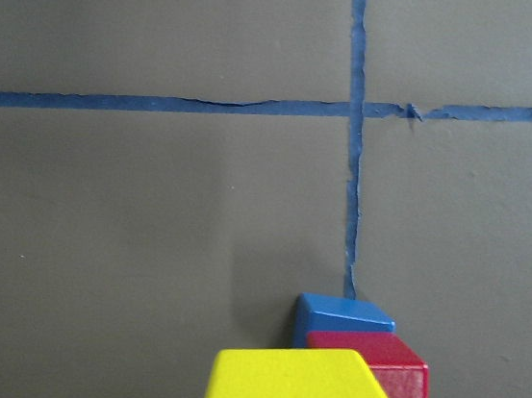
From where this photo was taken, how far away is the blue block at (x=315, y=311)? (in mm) 251 mm, roughly.
